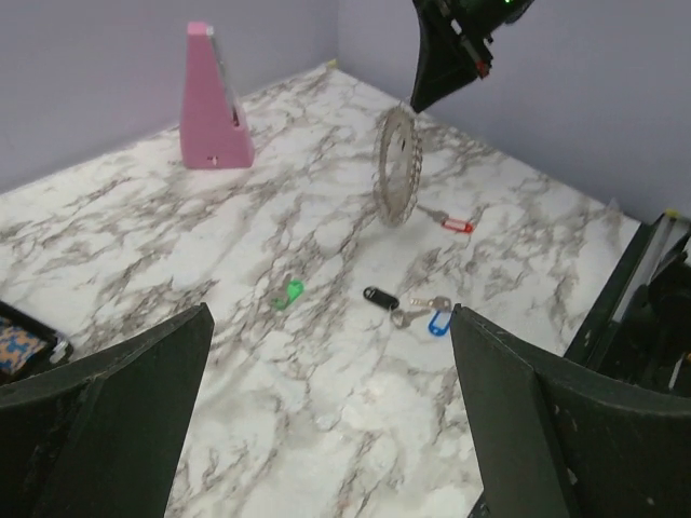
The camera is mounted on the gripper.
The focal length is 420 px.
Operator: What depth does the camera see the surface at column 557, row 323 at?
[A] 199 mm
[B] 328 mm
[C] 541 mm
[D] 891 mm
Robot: C
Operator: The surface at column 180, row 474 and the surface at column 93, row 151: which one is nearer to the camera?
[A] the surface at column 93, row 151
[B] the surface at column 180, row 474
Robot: B
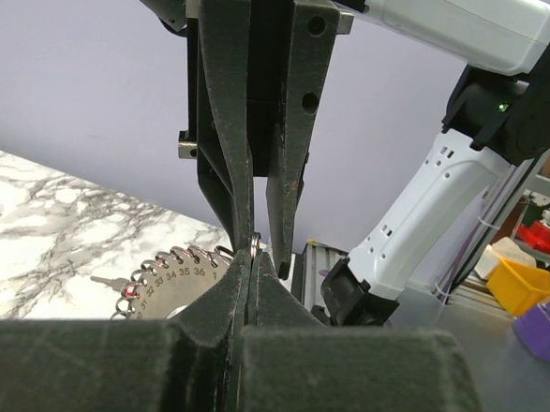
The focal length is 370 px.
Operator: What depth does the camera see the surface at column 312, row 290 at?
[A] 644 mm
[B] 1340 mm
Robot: A
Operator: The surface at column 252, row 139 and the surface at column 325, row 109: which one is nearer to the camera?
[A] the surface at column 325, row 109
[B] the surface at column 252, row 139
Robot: B
